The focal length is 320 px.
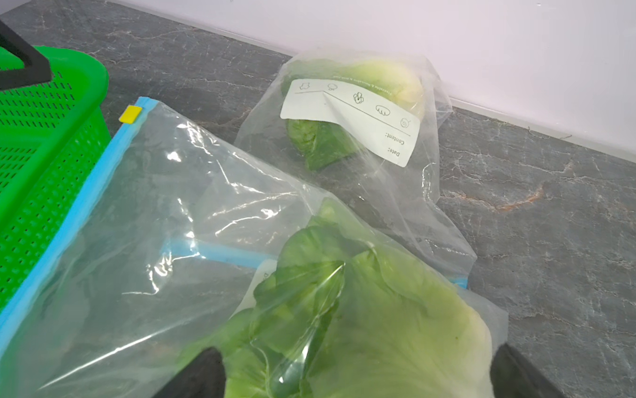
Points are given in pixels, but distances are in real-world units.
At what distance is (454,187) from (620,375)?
0.222 m

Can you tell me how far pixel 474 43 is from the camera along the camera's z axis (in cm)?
39.7

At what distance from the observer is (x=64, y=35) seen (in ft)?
1.839

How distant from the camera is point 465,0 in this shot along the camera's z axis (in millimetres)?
370

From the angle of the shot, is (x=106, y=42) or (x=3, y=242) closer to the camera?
(x=3, y=242)

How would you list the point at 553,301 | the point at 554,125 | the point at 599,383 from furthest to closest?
the point at 554,125, the point at 553,301, the point at 599,383

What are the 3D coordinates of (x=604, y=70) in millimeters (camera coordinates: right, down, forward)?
(358, -149, 348)

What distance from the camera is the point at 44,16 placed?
59.4 centimetres

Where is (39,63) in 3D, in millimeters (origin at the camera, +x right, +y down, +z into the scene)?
(-184, -85, 232)

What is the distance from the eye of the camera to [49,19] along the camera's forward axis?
0.588 metres

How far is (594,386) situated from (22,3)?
100.4 cm

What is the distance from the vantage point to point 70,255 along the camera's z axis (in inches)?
7.94

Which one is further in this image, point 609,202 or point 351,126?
point 609,202

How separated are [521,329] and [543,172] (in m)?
0.208

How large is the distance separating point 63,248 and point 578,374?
39.3 cm

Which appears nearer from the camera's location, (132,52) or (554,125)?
(554,125)

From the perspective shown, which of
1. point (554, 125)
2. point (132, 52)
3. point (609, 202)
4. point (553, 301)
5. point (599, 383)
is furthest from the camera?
point (132, 52)

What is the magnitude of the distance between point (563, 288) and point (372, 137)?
9.60 inches

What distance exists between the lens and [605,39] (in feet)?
1.074

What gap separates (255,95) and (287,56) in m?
0.104

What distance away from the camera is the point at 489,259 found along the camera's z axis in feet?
1.045

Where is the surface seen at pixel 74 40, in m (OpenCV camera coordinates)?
(-0.386, -0.239, 0.551)

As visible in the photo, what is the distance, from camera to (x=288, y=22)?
50.6cm
